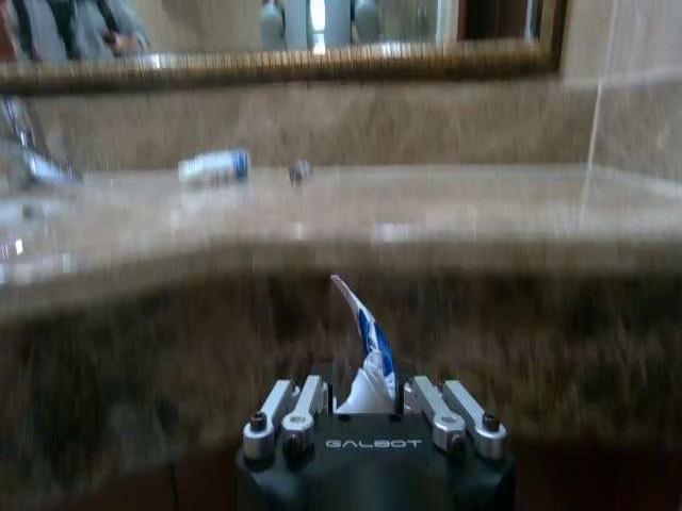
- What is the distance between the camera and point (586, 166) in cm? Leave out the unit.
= 64.7
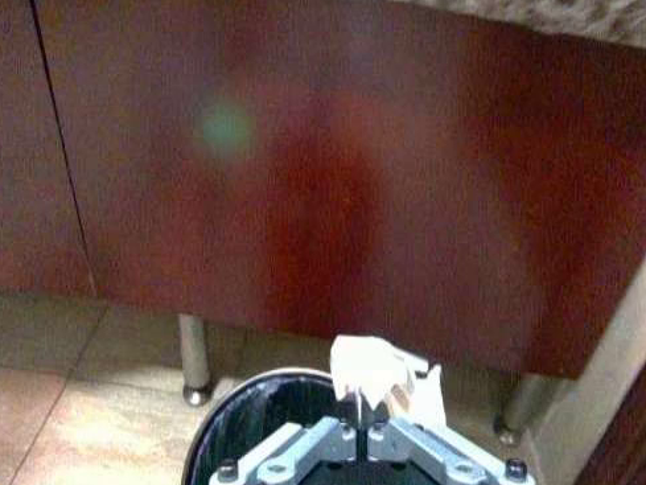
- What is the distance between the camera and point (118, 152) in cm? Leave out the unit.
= 51.4
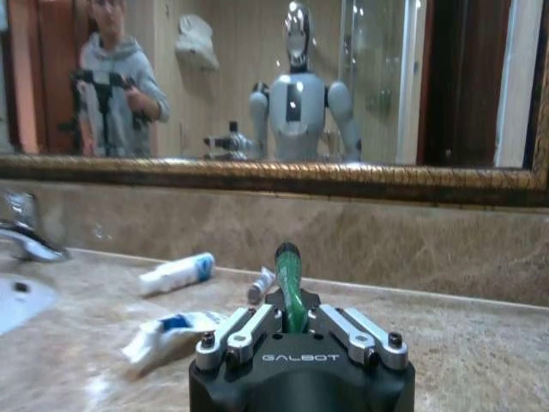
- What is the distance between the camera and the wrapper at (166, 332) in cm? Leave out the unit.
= 32.8
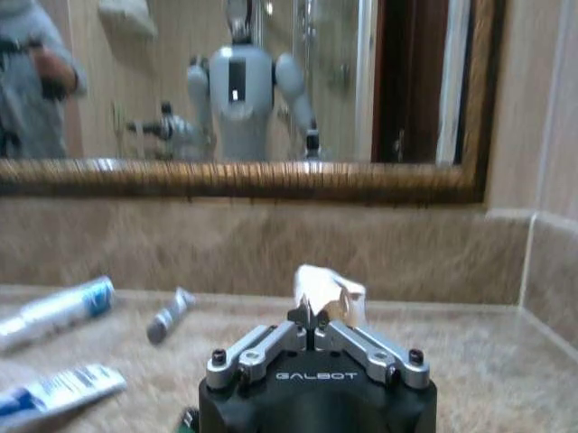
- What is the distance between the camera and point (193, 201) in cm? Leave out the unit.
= 50.0
